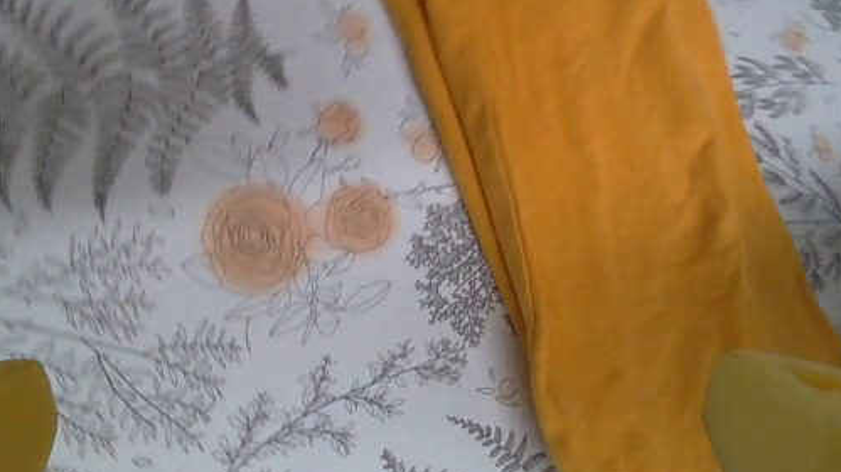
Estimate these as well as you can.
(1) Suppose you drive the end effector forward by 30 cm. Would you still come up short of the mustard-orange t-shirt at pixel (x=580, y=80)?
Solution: no
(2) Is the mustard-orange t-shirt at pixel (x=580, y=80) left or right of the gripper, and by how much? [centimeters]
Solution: right: 9.1 cm
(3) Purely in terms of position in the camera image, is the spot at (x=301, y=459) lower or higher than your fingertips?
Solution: lower
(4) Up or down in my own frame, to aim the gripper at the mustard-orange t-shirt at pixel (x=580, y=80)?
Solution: down
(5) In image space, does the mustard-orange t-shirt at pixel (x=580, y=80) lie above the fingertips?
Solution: yes
